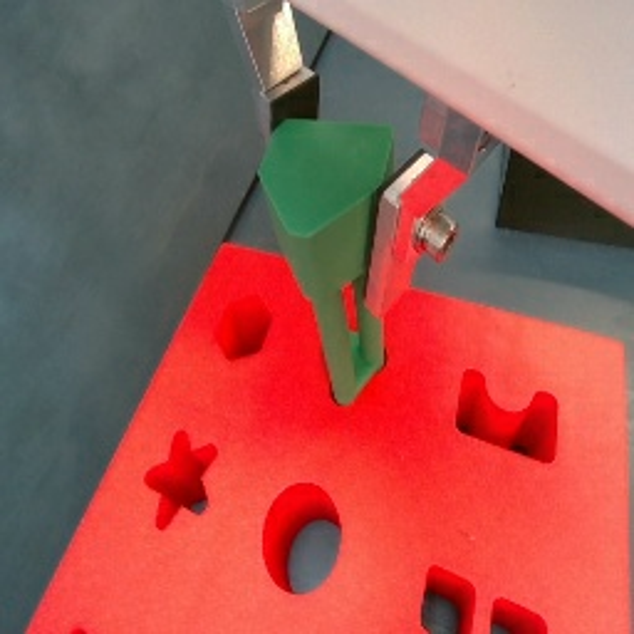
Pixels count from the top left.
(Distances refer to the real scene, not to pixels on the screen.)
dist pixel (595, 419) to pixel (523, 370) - 3.2 centimeters
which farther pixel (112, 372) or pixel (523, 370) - pixel (112, 372)
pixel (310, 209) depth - 11.9 centimeters
